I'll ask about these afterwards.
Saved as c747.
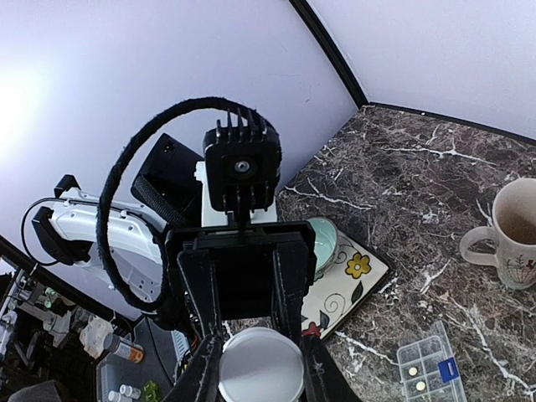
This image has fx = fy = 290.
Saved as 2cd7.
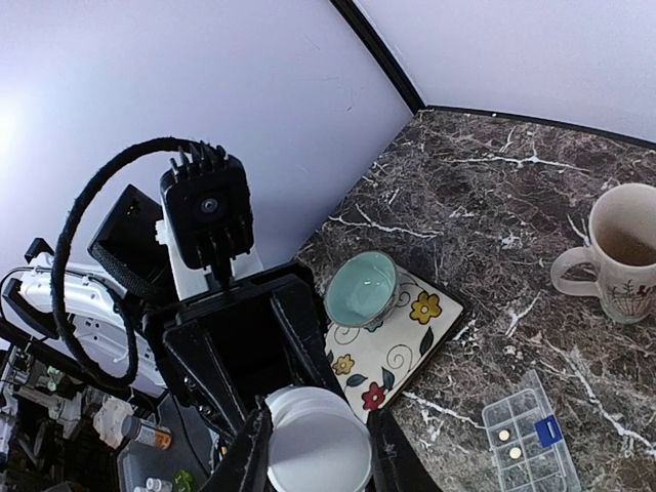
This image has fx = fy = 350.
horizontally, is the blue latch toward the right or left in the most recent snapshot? right
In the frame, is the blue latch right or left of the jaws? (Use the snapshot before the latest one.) right
